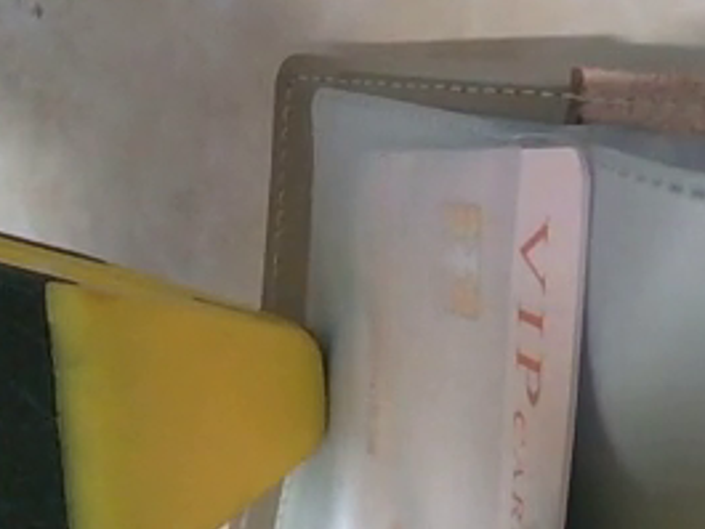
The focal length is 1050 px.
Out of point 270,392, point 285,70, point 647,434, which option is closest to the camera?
point 647,434

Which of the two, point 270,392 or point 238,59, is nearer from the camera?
point 270,392

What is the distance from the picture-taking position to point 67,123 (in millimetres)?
213

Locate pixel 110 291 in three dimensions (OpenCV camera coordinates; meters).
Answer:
(-0.025, 0.003, 0.116)

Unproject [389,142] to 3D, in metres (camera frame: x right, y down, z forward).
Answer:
(0.005, -0.015, 0.131)

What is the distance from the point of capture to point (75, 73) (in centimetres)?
21.1

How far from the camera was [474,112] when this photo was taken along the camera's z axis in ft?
0.404

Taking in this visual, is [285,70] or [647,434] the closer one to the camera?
[647,434]

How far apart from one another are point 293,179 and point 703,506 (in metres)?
0.082

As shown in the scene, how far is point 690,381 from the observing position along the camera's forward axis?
3.54 inches

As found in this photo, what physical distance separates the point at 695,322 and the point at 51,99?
0.532 feet

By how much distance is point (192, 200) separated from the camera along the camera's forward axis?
0.580 feet

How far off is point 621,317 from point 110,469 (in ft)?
0.180

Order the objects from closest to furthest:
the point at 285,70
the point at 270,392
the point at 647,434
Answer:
the point at 647,434
the point at 270,392
the point at 285,70

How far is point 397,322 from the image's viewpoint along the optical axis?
0.125 m

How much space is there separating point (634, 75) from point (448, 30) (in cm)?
3.0

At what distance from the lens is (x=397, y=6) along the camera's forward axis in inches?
5.32

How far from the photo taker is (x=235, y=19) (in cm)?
16.6

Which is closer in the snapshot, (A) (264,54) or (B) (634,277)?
(B) (634,277)

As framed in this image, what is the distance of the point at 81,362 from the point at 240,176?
0.059 metres

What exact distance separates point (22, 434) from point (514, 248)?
0.171 ft

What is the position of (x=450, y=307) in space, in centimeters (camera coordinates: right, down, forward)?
(1.1, 0.5, 11.4)

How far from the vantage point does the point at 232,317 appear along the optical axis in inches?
4.97
